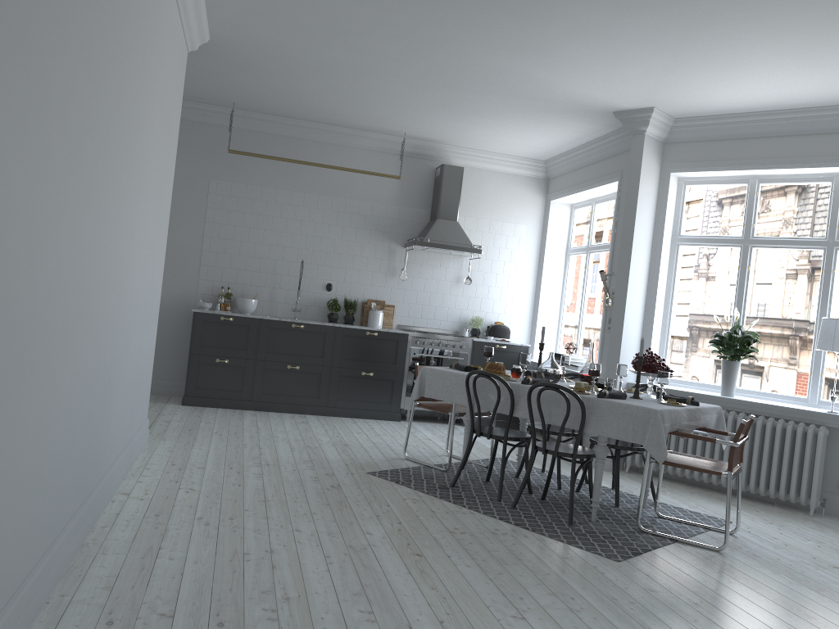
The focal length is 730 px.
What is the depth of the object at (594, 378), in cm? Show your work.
Opposite edges: (595, 363), (592, 393)
Physical span ≈ 21.1 cm
Span in the image = √((595 - 592)² + (393 - 363)²) = 30 px
Distance from the camera = focal length × physical span / span in the image = 730 × 21.1 / 30 = 513.4 cm
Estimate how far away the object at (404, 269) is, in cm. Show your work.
Opposite edges: (405, 250), (404, 280)
Physical span ≈ 36.4 cm
Span in the image = √((405 - 404)² + (280 - 250)²) = 30 px
Distance from the camera = focal length × physical span / span in the image = 730 × 36.4 / 30 = 885.7 cm
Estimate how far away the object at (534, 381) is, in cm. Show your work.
Opposite edges: (521, 381), (549, 381)
Physical span ≈ 20.8 cm
Span in the image = 549 - 521 = 28 px
Distance from the camera = focal length × physical span / span in the image = 730 × 20.8 / 28 = 542.3 cm
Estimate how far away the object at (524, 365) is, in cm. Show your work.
Opposite edges: (522, 352), (526, 384)
Physical span ≈ 24.9 cm
Span in the image = √((526 - 522)² + (384 - 352)²) = 32 px
Distance from the camera = focal length × physical span / span in the image = 730 × 24.9 / 32 = 568.0 cm
